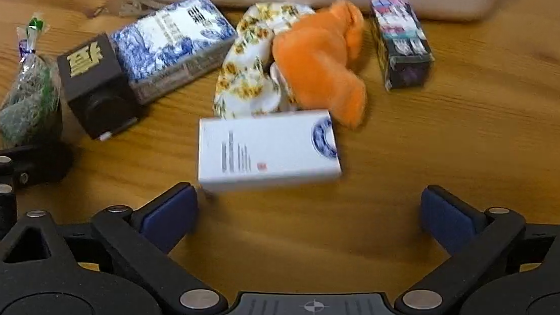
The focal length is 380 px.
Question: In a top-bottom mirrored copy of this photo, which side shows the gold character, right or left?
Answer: Left.

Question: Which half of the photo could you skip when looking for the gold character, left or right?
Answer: Right.

